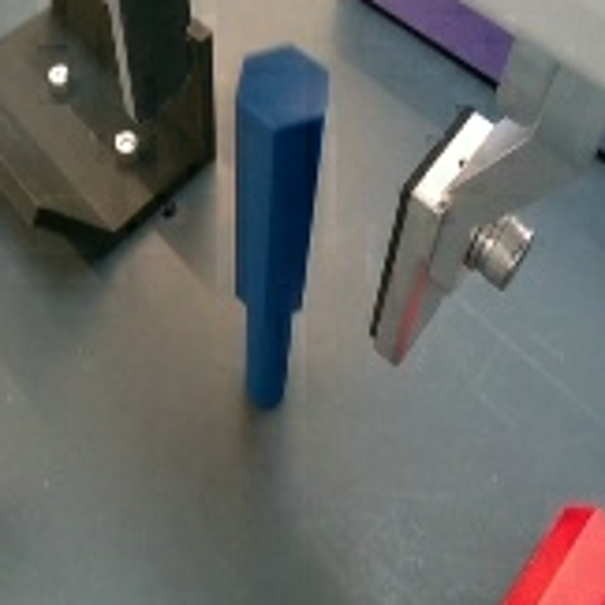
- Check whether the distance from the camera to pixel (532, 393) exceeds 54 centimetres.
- no
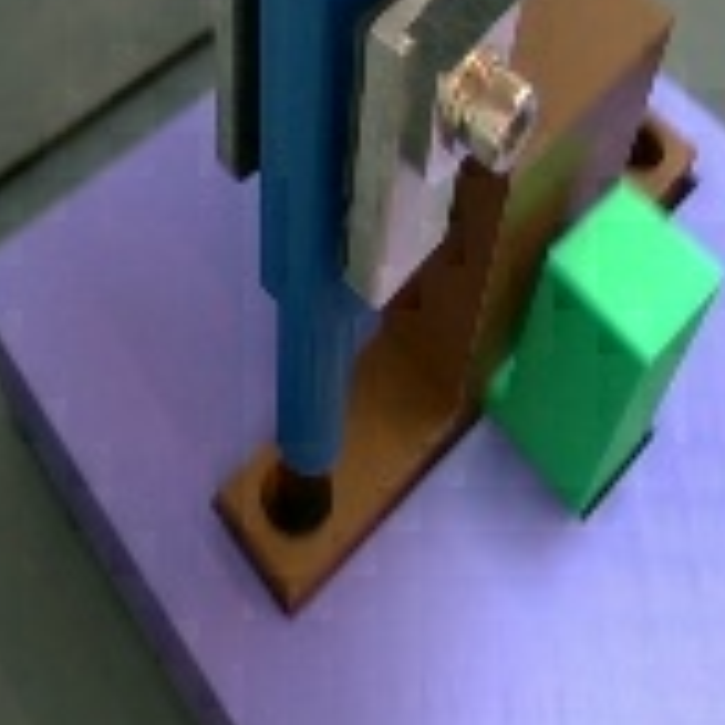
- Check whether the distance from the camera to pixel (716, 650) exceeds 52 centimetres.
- no
